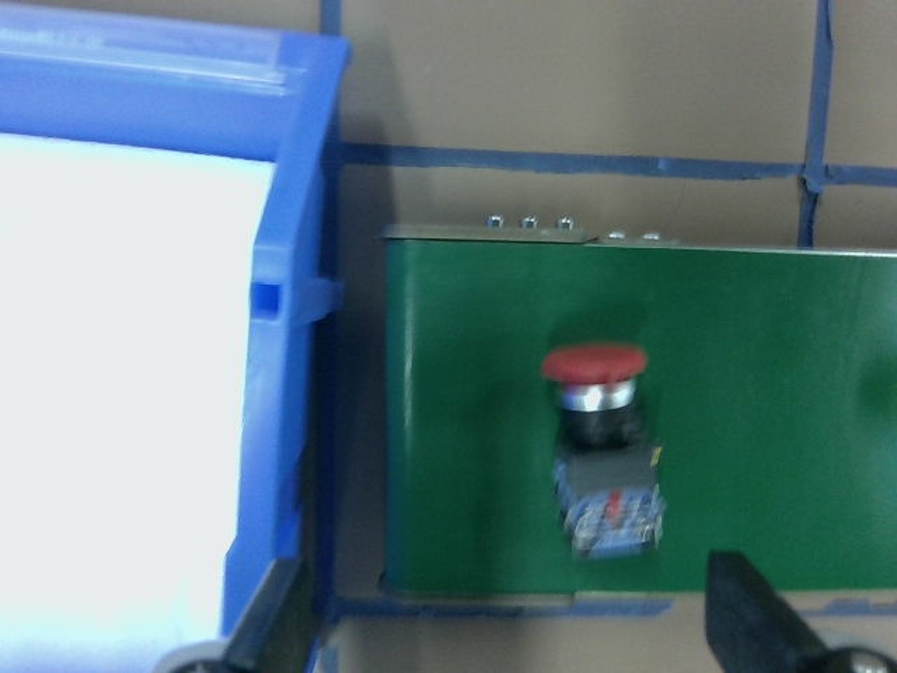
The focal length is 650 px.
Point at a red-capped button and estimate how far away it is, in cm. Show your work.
Location: (583, 363)
Edges: (543, 364), (645, 364)
Size in pixels = 645 − 543 = 102 px
True size ≈ 4.1 cm
Distance from the camera = focal length × true size ÷ size in pixels = 650 × 4.1 ÷ 102 = 26.1 cm
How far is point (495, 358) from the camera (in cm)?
26.1
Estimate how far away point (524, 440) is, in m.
0.26
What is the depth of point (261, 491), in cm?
19.2
